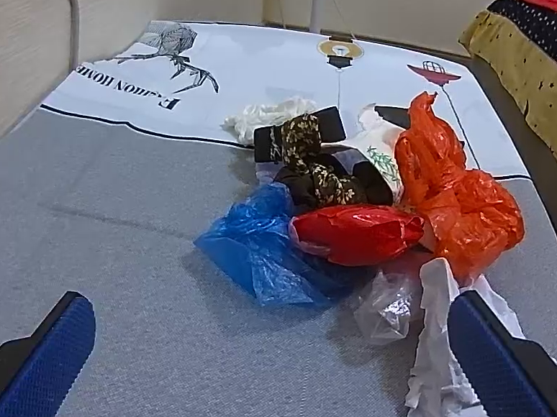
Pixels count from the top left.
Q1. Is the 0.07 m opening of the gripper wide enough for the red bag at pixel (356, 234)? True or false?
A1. true

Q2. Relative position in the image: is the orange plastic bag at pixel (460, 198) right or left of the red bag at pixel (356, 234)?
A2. right

